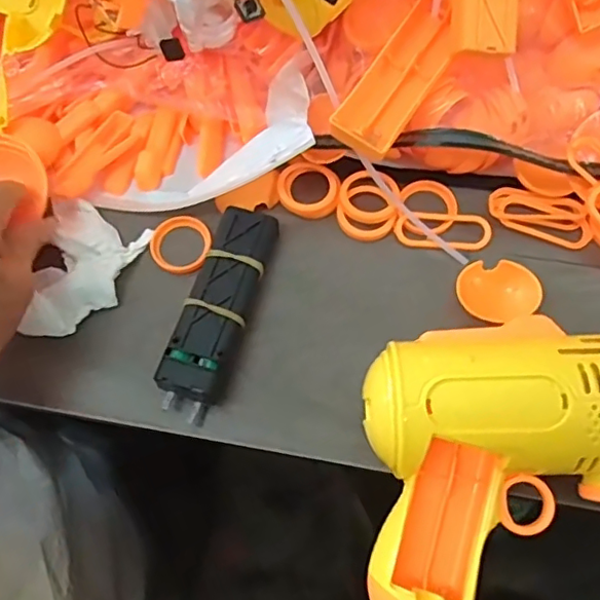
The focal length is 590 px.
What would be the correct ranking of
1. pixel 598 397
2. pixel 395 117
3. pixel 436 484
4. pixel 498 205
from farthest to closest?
pixel 498 205 > pixel 395 117 > pixel 436 484 > pixel 598 397

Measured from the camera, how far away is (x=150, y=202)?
35.7 centimetres

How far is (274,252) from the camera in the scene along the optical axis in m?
0.344

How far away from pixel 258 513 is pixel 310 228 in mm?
248

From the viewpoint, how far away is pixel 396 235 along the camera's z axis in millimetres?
345

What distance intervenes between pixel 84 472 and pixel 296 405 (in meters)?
0.233

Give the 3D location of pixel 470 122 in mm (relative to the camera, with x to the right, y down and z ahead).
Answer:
(95, -99, 331)

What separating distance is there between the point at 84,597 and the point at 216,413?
0.566 feet

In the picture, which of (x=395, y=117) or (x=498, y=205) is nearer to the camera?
(x=395, y=117)

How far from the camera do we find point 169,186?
1.195ft

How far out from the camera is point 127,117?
0.373m

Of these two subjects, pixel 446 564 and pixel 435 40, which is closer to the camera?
pixel 446 564

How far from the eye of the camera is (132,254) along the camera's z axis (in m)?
0.342

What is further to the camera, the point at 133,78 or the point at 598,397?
the point at 133,78

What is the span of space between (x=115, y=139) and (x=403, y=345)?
0.754 ft

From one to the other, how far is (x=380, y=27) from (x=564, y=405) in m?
0.232

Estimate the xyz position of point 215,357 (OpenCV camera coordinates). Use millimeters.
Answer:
(-43, 29, 300)

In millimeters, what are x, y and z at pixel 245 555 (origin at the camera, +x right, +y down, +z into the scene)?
(-41, 192, 445)

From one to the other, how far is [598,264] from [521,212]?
52mm

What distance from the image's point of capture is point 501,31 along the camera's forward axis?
300mm

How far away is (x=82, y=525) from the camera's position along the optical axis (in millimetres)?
414

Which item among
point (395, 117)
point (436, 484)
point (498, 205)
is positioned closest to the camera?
point (436, 484)

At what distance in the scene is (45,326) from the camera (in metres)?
0.322
